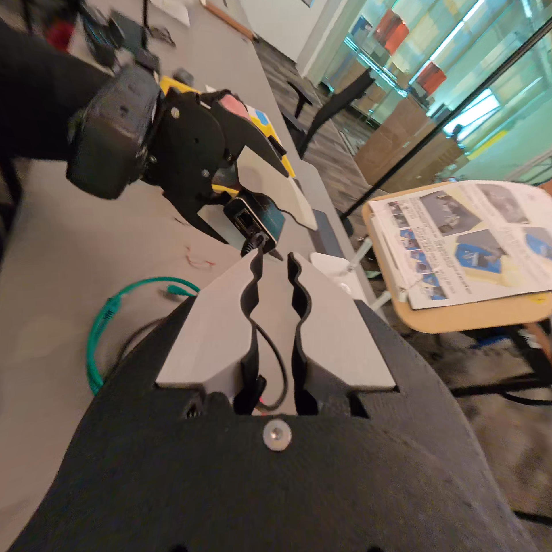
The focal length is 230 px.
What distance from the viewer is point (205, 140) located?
174 mm

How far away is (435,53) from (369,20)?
1.78 meters

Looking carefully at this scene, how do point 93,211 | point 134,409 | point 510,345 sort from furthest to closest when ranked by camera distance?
1. point 510,345
2. point 93,211
3. point 134,409

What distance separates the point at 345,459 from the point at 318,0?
600.3 centimetres

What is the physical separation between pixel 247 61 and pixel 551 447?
4195 millimetres

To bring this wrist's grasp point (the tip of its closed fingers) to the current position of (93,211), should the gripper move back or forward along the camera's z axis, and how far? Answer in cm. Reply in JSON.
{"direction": "forward", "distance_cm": 22.8}

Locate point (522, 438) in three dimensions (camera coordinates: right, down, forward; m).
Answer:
(2.236, 1.476, 2.103)

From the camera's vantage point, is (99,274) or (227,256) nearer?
(99,274)

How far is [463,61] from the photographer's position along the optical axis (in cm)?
470.9

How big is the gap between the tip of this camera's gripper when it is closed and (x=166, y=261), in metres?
0.32

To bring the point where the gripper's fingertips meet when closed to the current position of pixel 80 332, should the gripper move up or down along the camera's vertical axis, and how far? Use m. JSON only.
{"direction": "down", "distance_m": 0.087}

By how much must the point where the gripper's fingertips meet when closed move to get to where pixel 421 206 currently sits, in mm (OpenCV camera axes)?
(327, -142, 369)

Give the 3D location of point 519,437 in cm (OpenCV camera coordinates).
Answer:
(220.4, 146.0, 209.5)

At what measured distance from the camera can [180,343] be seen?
0.244 feet

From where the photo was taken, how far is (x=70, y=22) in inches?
56.30

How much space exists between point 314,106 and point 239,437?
4.84m

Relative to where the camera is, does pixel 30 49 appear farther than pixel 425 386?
Yes

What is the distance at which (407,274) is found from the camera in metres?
0.44

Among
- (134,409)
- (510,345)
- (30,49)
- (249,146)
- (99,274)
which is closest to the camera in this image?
(134,409)

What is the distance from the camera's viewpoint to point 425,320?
0.40m

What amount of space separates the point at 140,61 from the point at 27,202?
0.64 meters

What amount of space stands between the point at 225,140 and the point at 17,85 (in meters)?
0.21

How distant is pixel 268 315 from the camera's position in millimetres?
459

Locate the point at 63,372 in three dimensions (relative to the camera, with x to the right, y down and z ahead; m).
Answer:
(-0.248, 0.112, 0.270)

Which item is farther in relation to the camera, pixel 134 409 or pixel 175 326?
pixel 175 326

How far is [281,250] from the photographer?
574 millimetres

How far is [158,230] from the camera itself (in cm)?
42.6
